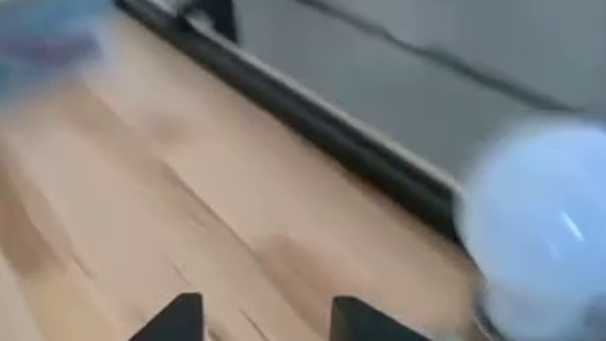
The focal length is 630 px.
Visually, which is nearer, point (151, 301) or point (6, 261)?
point (151, 301)

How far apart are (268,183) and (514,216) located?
0.247 metres

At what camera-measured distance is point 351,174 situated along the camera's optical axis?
0.436m

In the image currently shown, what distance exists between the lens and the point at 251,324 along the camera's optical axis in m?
0.332

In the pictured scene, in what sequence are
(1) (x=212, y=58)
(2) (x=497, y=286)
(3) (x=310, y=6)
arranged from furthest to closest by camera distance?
(3) (x=310, y=6) > (1) (x=212, y=58) > (2) (x=497, y=286)

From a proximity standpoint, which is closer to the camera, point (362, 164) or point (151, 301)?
point (151, 301)

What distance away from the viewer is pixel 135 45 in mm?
614

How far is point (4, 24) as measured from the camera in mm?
512

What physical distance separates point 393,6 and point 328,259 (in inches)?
100.56

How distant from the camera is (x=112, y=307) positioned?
0.343m

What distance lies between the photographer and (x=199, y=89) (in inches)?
21.24

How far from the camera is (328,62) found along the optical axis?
95.89 inches

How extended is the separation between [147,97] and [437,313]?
31.5 cm

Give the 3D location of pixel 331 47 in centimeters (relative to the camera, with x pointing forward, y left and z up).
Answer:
(253.6, -10.1, 47.8)

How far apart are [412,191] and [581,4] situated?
2599mm

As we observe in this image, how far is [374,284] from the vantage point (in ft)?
1.160

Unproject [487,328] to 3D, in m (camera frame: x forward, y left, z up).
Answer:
(0.231, -0.065, -0.056)

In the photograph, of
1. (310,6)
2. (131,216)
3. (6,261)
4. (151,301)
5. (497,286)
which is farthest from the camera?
(310,6)

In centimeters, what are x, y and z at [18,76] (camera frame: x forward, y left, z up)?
(53.8, 25.6, 8.6)

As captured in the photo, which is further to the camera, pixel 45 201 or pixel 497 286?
pixel 45 201

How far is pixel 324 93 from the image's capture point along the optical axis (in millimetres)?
2242

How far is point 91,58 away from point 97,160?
0.531 ft

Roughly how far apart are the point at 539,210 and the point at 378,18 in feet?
8.564
